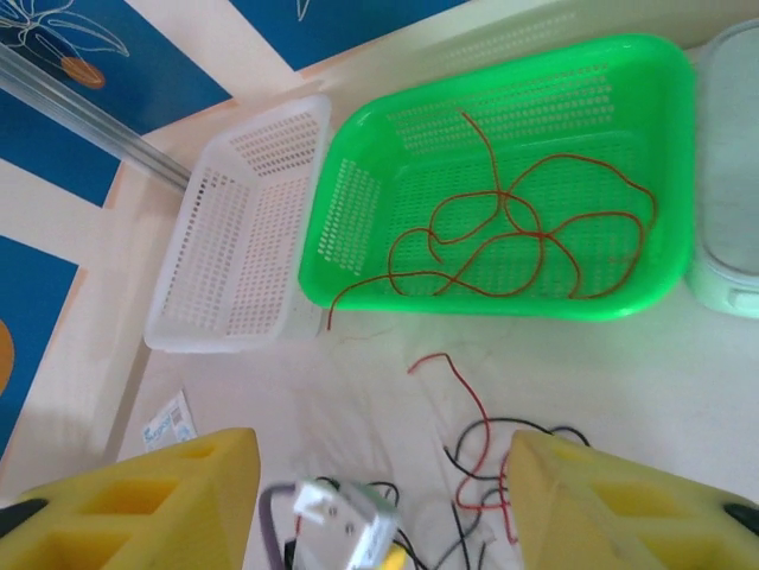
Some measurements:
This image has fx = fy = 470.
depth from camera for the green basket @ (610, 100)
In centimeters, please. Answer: The green basket @ (610, 100) sits about 45.3 centimeters away.
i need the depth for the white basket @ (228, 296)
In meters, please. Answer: Somewhere near 0.711 meters.
